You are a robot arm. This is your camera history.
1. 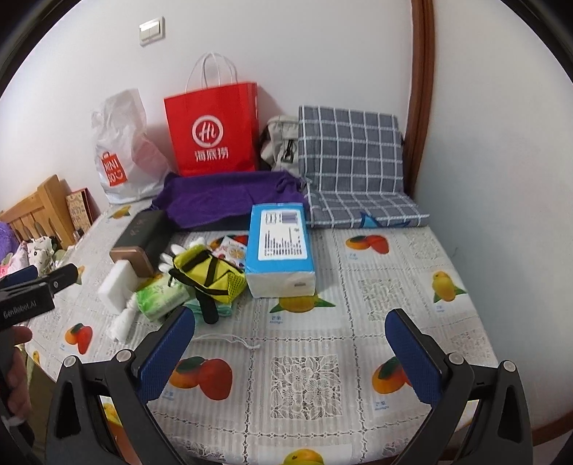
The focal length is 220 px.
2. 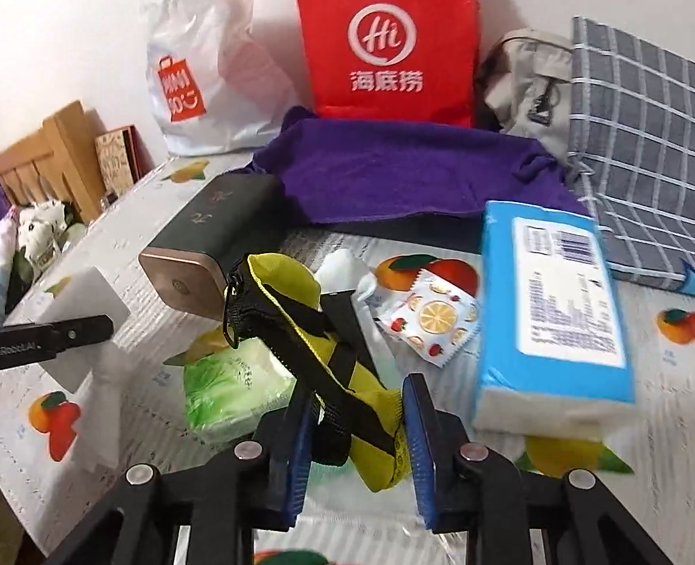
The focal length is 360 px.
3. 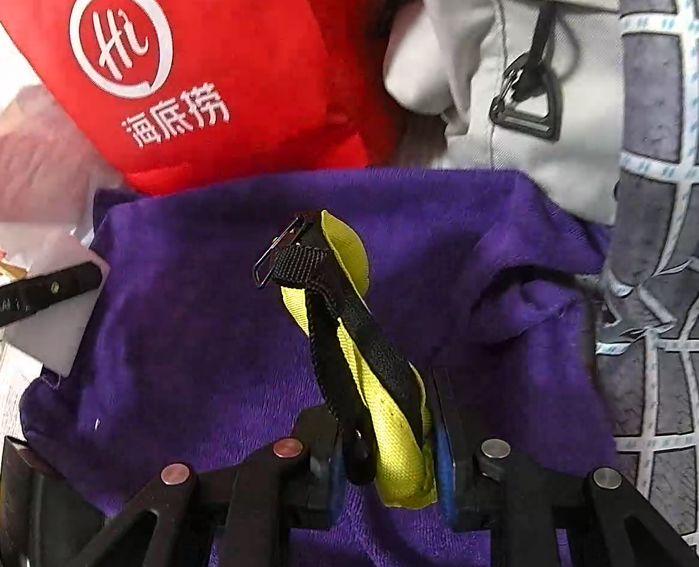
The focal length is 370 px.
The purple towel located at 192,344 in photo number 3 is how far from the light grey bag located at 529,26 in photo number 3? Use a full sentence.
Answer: From the light grey bag located at 529,26 in photo number 3 to the purple towel located at 192,344 in photo number 3 it is 24.3 centimeters.
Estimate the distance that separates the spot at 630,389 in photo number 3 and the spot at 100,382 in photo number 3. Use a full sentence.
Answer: Measured in 3D, the distance from the spot at 630,389 in photo number 3 to the spot at 100,382 in photo number 3 is 31.8 centimeters.
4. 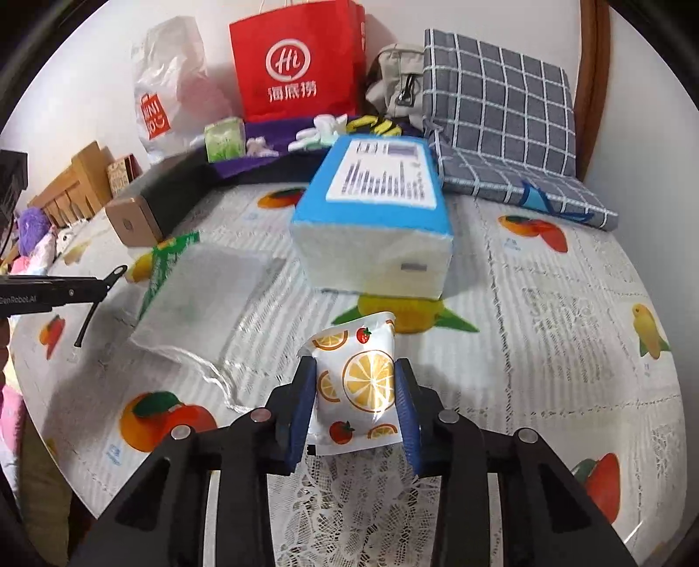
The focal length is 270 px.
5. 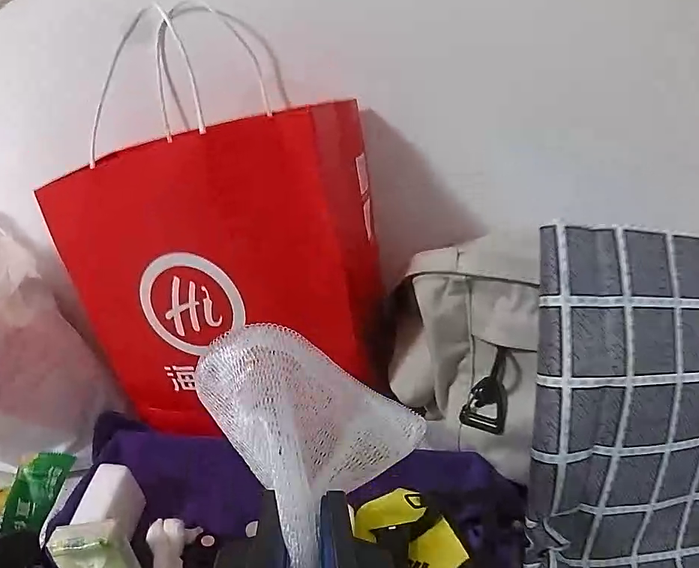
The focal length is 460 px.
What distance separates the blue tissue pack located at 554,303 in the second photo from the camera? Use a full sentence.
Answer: The distance from the camera to the blue tissue pack located at 554,303 in the second photo is 17.8 centimeters.
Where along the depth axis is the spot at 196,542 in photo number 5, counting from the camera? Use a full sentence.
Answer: Seen from the camera, the spot at 196,542 in photo number 5 lies at a depth of 29.5 centimeters.
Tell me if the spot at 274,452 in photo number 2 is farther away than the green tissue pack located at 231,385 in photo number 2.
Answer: No.
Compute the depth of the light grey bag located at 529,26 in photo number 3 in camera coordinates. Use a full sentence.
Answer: Looking through the camera, the light grey bag located at 529,26 in photo number 3 is about 11.4 centimeters away.
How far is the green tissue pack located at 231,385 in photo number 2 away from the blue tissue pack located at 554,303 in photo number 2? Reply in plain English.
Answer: Straight-line distance, the green tissue pack located at 231,385 in photo number 2 to the blue tissue pack located at 554,303 in photo number 2: 18.6 centimeters.
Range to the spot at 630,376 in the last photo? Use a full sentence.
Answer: Looking through the camera, the spot at 630,376 in the last photo is about 21.9 centimeters away.
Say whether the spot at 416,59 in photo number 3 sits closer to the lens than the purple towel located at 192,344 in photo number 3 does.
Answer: Yes.
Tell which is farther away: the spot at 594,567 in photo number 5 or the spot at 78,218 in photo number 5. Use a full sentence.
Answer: Comparing the spot at 78,218 in photo number 5 and the spot at 594,567 in photo number 5, the more distant object is the spot at 78,218 in photo number 5.
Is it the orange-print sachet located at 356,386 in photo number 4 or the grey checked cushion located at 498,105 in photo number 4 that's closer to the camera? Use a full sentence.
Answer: Comparing how far the orange-print sachet located at 356,386 in photo number 4 and the grey checked cushion located at 498,105 in photo number 4 are from the camera, the nearer is the orange-print sachet.
